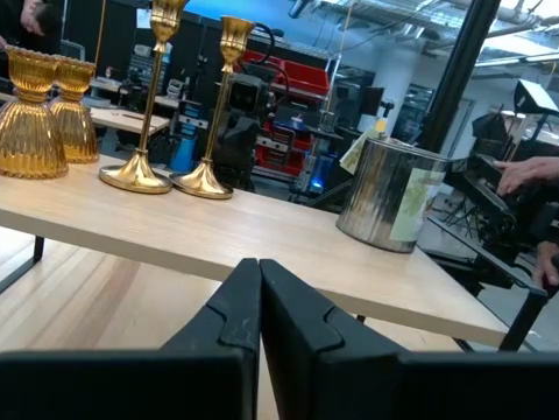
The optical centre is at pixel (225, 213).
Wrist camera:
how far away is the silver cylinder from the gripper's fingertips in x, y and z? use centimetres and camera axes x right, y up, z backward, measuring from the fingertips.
(14.0, 5.2, -21.3)
